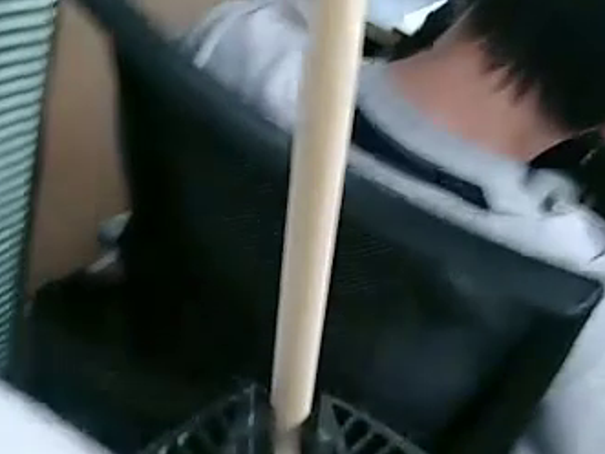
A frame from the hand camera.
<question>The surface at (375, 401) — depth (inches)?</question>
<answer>It's 22.8 in away.</answer>
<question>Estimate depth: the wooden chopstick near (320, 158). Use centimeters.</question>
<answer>It's 11.1 cm away.</answer>
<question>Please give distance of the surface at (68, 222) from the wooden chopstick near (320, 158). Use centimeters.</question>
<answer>roughly 104.1 cm</answer>
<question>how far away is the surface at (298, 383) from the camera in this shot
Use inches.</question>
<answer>Its depth is about 5.0 in.</answer>
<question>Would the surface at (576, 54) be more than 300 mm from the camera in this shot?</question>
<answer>Yes</answer>
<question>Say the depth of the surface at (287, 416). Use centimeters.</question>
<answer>Estimated at 12.8 cm.</answer>
